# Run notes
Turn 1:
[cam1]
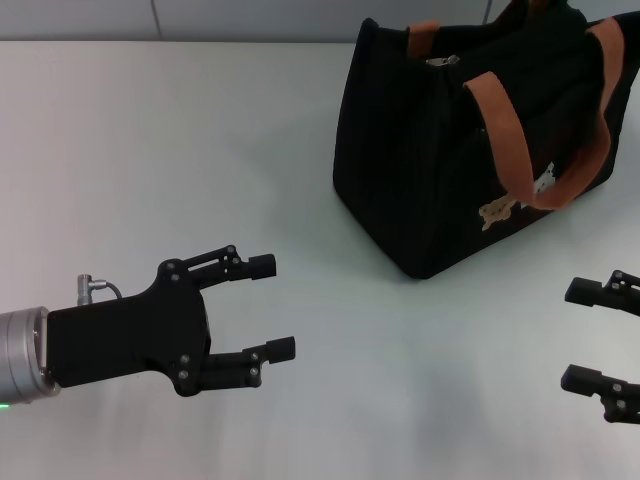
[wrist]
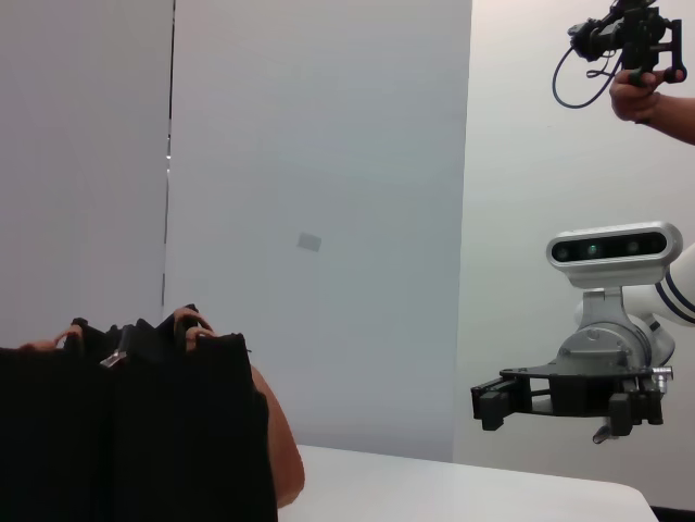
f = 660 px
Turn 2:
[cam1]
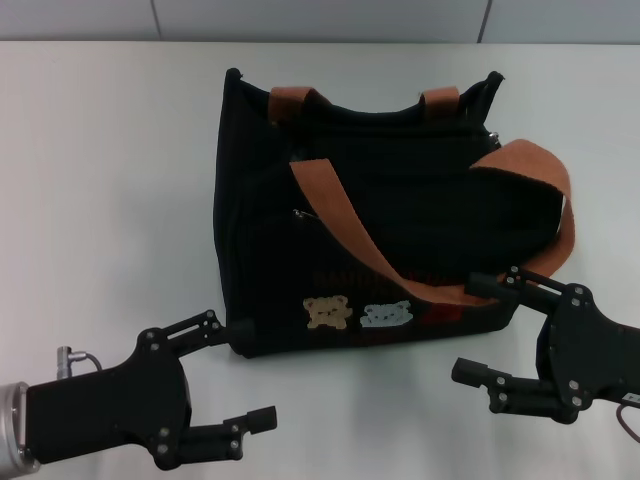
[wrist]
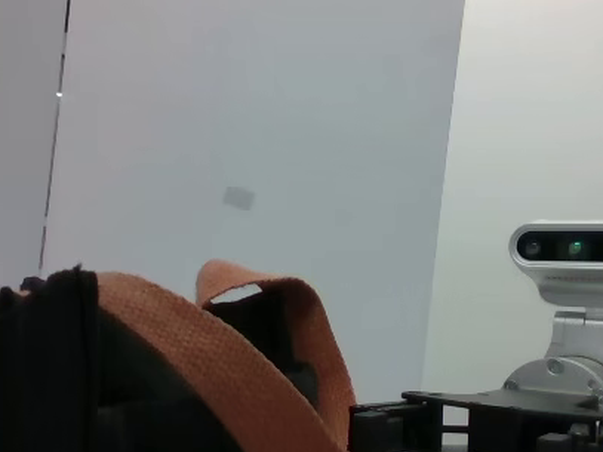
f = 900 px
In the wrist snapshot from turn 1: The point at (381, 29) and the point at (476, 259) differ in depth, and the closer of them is the point at (381, 29).
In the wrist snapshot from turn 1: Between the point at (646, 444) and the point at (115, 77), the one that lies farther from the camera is the point at (646, 444).
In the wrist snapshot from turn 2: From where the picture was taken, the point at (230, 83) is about 0.88 m away.
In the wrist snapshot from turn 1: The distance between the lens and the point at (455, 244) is 0.84 m.
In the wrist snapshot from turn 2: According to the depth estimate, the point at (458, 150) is 2.42 m from the camera.
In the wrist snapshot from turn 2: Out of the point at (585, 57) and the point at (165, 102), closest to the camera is the point at (165, 102).
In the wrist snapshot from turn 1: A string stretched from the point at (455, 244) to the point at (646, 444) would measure 1.53 m.
